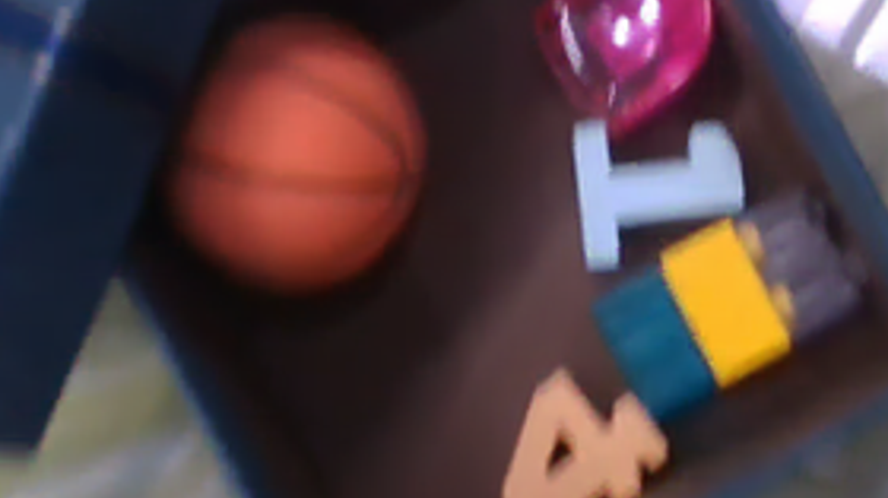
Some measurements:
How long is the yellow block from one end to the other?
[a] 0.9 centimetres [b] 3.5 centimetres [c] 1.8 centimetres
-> [b]
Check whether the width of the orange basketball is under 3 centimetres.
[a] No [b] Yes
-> [a]
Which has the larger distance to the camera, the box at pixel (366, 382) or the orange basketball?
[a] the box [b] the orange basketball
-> [a]
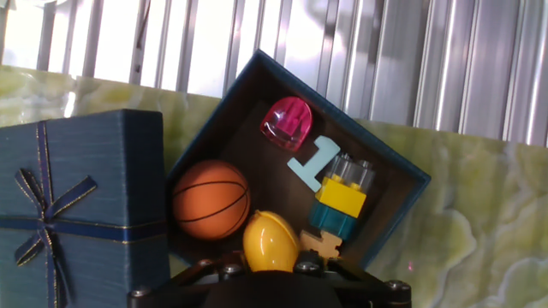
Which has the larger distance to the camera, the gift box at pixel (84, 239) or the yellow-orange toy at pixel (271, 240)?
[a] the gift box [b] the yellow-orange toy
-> [b]
